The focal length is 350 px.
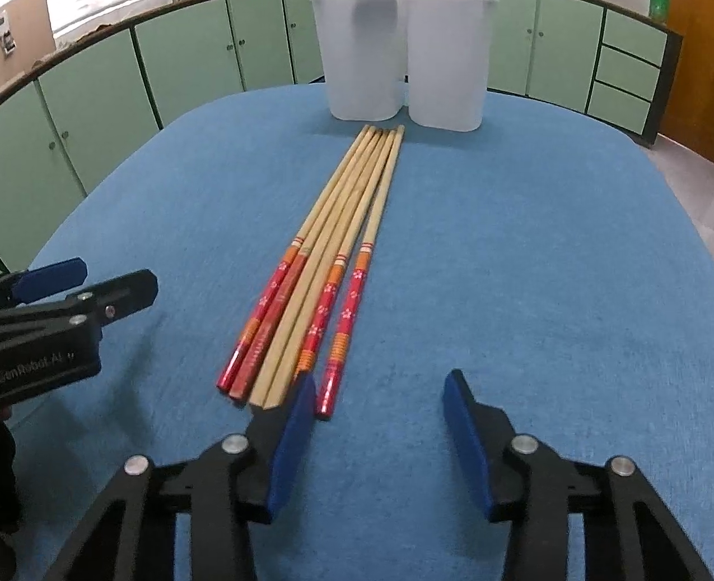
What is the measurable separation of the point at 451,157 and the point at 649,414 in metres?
0.21

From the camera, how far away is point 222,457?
0.07 meters

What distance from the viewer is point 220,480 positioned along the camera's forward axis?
63 millimetres

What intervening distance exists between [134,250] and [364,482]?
206mm

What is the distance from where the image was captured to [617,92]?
48.75 inches

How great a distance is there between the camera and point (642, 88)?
1120 millimetres

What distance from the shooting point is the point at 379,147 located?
0.804ft

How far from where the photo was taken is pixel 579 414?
0.361 feet

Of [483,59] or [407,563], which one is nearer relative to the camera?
[407,563]

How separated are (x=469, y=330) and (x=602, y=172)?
0.696 feet

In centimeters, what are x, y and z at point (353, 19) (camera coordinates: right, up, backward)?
(-0.7, 21.4, -21.1)

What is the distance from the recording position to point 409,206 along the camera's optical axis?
20.0cm

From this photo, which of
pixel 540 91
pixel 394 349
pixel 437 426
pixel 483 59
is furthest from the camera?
pixel 540 91

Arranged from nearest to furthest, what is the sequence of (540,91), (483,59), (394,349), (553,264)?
1. (394,349)
2. (553,264)
3. (483,59)
4. (540,91)

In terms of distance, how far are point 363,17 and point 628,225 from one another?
0.819 feet

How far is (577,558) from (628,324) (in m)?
0.11

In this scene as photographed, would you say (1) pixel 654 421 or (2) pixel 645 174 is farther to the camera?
(2) pixel 645 174

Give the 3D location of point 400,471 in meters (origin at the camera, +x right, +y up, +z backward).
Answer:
(0.014, -0.063, -0.108)

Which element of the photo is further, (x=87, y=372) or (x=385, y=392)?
(x=385, y=392)

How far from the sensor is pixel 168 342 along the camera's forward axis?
0.15 m

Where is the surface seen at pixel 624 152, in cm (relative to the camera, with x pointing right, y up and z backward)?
(27.0, 14.5, -25.4)

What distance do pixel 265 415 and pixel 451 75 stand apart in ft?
0.87

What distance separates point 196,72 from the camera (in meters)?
1.18
